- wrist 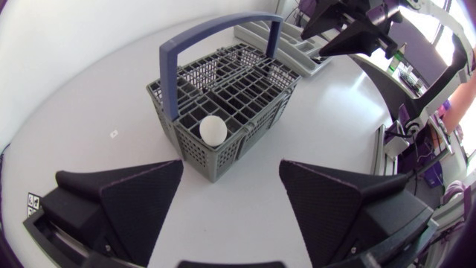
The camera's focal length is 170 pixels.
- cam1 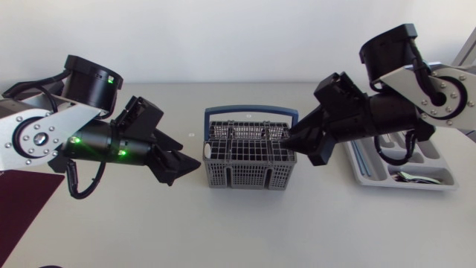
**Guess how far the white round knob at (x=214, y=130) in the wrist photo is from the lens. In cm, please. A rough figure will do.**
17 centimeters

